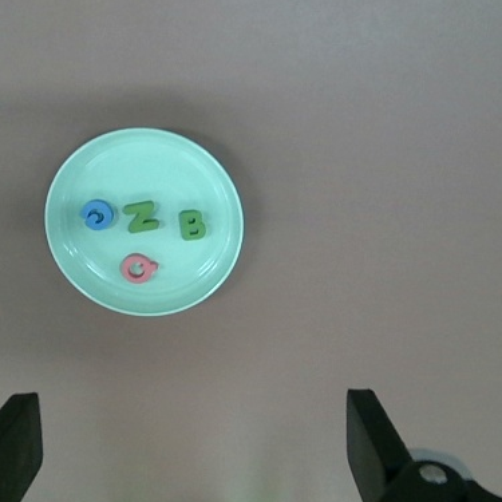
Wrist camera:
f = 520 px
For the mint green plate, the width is 7.7 in.
